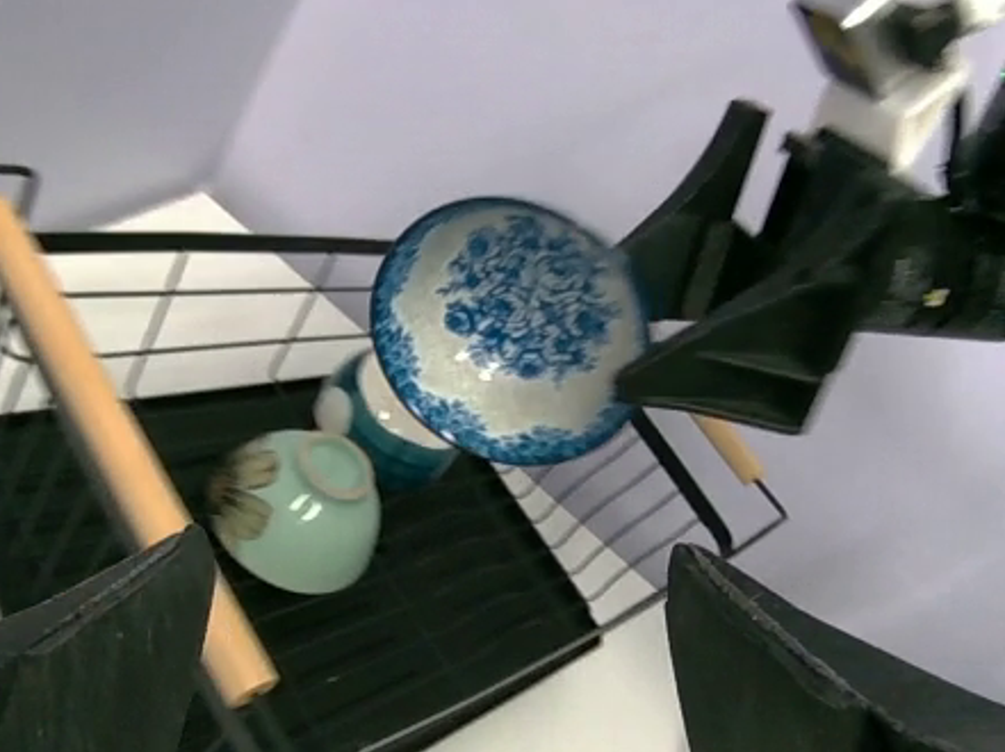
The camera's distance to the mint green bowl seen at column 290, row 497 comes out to 55.0cm.
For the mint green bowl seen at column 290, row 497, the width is 10.6cm.
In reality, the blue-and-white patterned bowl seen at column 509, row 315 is 10.1cm wide.
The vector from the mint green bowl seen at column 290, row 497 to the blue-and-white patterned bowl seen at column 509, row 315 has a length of 25.2cm.
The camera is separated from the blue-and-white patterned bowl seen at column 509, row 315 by 34.8cm.
